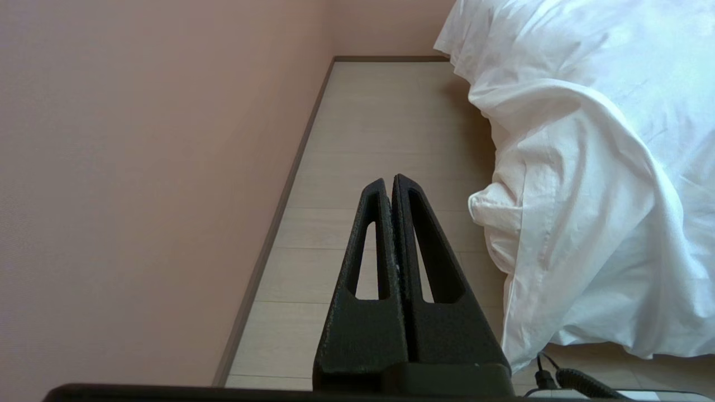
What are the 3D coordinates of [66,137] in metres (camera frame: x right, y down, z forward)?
(-0.300, -0.071, 0.372)

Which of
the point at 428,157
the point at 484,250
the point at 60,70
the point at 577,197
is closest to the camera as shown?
the point at 60,70

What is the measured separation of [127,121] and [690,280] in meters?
0.800

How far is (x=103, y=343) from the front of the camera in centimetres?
42.4

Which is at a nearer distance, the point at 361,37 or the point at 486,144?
the point at 486,144

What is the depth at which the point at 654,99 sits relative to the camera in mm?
532

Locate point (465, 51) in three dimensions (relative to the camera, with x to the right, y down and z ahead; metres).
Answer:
(0.393, -0.568, 1.340)

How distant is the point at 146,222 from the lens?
19.90 inches

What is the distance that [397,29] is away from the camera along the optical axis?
2.553 meters

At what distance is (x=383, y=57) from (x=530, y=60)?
2044mm

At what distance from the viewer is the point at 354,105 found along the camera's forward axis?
1.994 m

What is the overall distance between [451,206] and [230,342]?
31.48 inches

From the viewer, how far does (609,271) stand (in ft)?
1.841

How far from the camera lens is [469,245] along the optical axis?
1086 millimetres

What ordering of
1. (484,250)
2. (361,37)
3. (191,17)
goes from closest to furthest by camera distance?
(191,17) < (484,250) < (361,37)

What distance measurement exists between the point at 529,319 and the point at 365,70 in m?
2.224

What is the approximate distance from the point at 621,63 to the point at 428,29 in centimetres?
220.5

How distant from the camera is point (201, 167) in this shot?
671mm

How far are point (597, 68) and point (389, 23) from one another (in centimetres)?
218.5

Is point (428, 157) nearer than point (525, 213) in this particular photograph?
No

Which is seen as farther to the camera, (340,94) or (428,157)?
(340,94)

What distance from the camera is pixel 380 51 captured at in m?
2.650

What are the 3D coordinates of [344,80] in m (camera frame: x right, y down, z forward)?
(-0.085, -0.799, 2.332)
